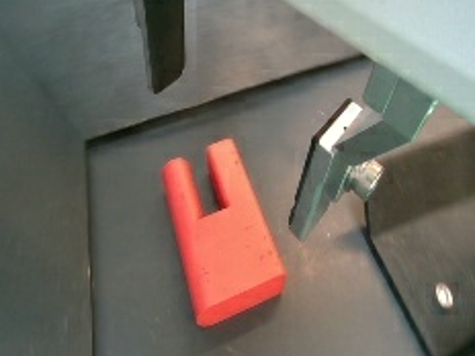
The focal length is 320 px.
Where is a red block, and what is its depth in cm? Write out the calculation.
Position in the image: (232, 262)
Edge pixels: (179, 247), (263, 215)
Size in pixels = sqrt((263 - 179)^2 + (247 - 215)^2) = 90 px
True size: about 6.2 cm
Distance from the camera = focal length * true size / size in pixels = 320 * 6.2 / 90 = 22.0 cm
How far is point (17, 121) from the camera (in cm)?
24.8
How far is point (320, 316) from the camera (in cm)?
21.7
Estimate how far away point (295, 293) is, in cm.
22.5
